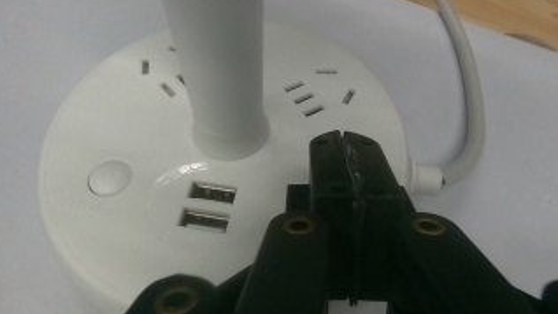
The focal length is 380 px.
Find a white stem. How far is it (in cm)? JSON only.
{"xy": [216, 42], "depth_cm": 8.4}
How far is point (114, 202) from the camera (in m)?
0.107
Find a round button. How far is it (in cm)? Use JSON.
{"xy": [109, 178], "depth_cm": 11.1}
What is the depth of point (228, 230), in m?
0.104
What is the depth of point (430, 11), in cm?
21.9
